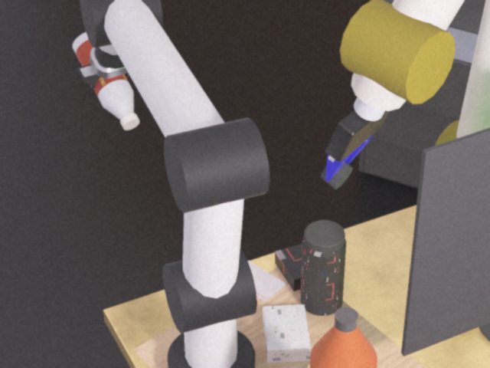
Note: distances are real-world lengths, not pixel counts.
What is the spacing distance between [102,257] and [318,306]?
124.0 centimetres

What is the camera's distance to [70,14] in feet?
13.39

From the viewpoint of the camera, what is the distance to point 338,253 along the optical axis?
79.52 inches

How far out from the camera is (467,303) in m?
1.89

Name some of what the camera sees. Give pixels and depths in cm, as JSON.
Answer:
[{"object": "box", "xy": [285, 333], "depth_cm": 203.4}]

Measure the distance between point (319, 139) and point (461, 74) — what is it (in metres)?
0.67

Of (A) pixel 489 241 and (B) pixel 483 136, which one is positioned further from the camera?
(A) pixel 489 241

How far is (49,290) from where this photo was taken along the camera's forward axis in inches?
123.80

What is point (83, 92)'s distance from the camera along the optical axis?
148.24 inches

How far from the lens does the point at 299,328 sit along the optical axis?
2.04 metres

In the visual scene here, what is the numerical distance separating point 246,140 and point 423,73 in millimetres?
238

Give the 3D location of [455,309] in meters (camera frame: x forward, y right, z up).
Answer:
(1.890, 0.303, -0.180)

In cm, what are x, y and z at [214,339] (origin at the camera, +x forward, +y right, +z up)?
(191.9, -4.4, -22.6)

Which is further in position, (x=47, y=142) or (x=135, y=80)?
(x=47, y=142)

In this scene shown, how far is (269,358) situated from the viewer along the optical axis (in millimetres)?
2020

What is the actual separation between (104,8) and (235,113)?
1639 millimetres

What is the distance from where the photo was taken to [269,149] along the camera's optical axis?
3.56m

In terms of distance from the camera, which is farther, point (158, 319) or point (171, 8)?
point (171, 8)
